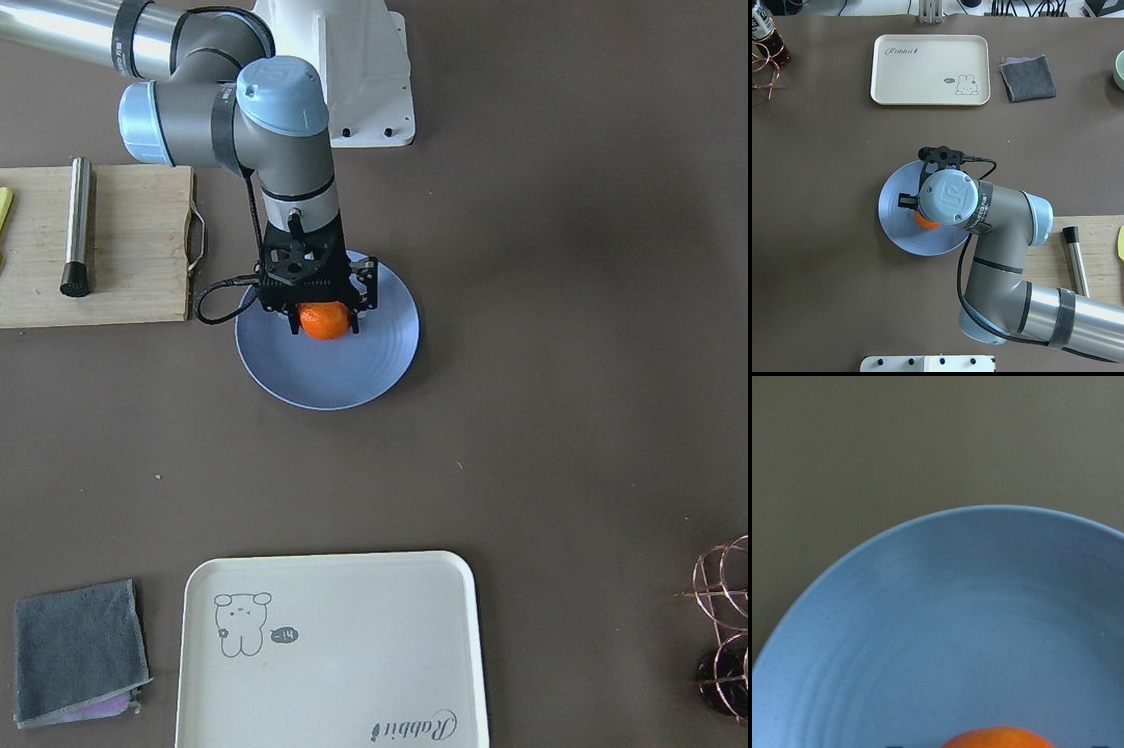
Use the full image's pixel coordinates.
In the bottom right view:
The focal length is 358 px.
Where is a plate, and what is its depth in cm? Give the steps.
Pixel: (971, 624)
Edges: (969, 508), (969, 730)
Size in pixels = 730 − 508 = 222 px
Physical size ≈ 10.2 cm
Depth = focal length × physical size / size in pixels = 358 × 10.2 / 222 = 16.4 cm
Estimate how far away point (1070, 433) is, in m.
0.20
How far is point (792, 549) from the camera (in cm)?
20.6
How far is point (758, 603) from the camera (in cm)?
20.1
